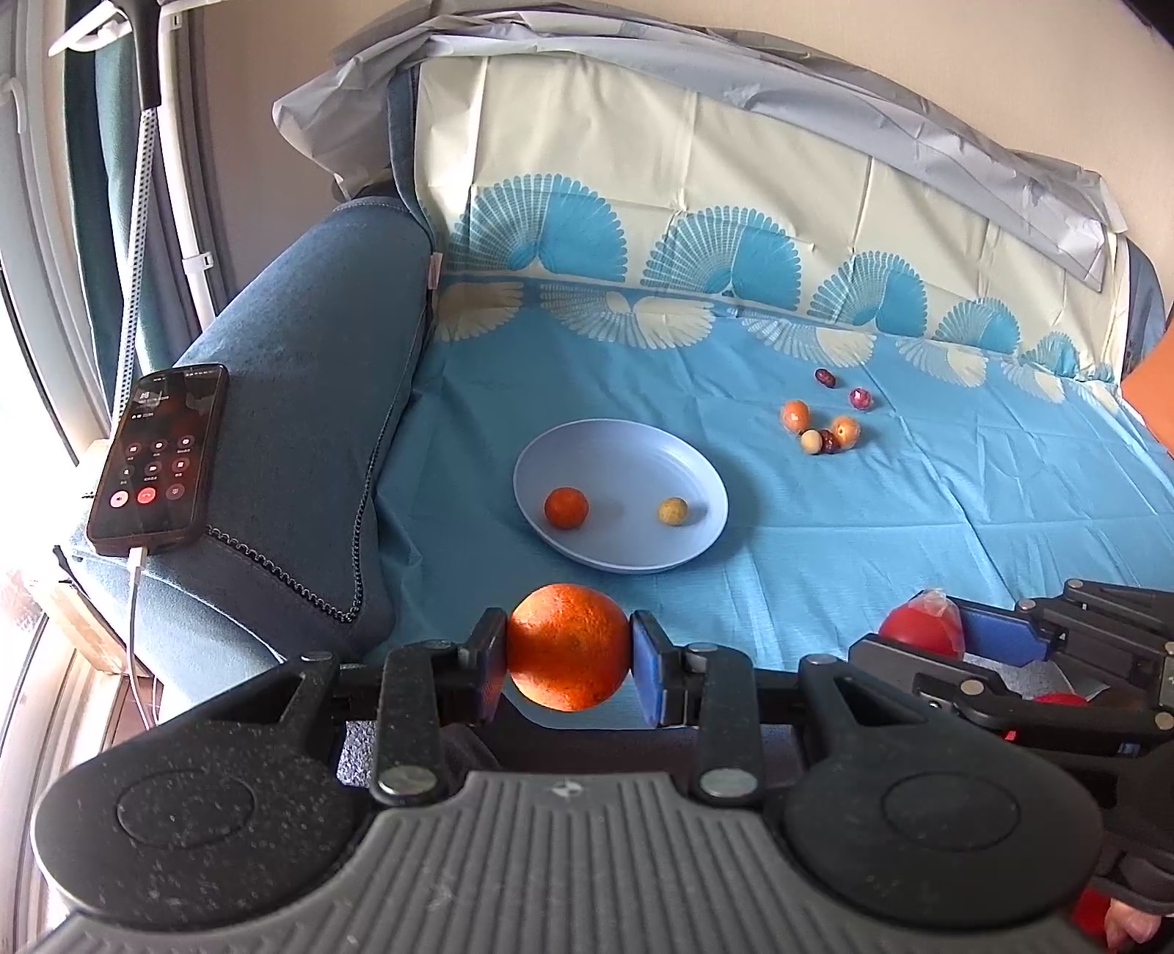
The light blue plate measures 19.7 centimetres across.
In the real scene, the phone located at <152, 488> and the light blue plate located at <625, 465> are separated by 41.7 centimetres, point to point.
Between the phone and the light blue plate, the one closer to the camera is the phone.
